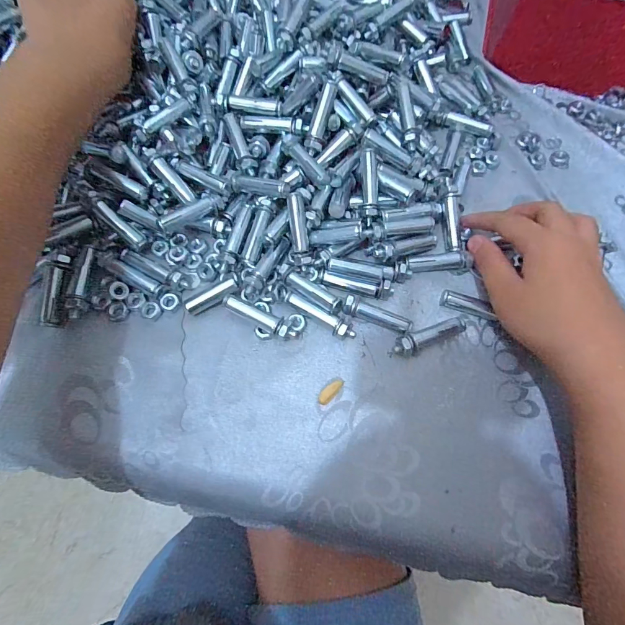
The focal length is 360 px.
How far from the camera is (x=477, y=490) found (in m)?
0.231

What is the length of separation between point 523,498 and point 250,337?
20.5 cm

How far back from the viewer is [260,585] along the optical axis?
335mm

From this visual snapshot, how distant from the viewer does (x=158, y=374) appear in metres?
0.251

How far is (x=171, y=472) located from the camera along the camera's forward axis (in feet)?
0.754

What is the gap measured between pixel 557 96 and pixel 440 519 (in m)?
0.392

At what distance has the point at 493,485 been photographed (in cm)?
23.2

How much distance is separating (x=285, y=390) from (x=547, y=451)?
177 millimetres

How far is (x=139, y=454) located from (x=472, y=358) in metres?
0.234

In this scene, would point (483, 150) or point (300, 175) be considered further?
point (483, 150)

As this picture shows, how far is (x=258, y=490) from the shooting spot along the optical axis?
229 millimetres

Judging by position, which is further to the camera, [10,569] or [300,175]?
[10,569]

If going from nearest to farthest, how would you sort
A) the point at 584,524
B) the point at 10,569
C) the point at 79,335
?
the point at 584,524, the point at 79,335, the point at 10,569

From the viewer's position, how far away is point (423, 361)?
26.0cm

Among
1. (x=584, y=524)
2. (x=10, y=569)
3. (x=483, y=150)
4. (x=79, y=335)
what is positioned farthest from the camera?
(x=10, y=569)

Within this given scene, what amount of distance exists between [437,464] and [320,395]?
0.087 meters

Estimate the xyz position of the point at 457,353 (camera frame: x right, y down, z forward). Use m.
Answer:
(0.105, 0.029, 0.263)

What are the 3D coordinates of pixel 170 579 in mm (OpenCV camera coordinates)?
(-151, 284, 388)

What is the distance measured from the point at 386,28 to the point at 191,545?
0.566 m

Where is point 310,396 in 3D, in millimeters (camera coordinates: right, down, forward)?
(-1, 57, 248)

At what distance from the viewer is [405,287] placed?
0.279 meters

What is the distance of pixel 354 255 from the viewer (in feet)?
0.928

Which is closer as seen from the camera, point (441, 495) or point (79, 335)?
point (441, 495)
